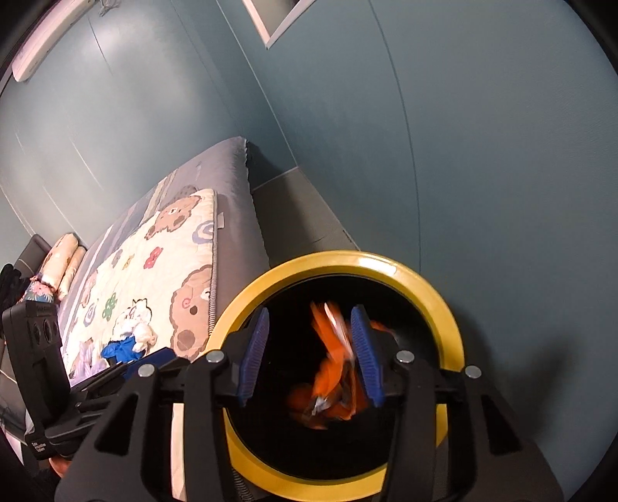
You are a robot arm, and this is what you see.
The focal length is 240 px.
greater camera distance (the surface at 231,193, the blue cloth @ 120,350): the surface at 231,193
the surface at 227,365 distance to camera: 3 inches
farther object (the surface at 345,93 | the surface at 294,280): the surface at 345,93
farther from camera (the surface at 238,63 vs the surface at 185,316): the surface at 238,63
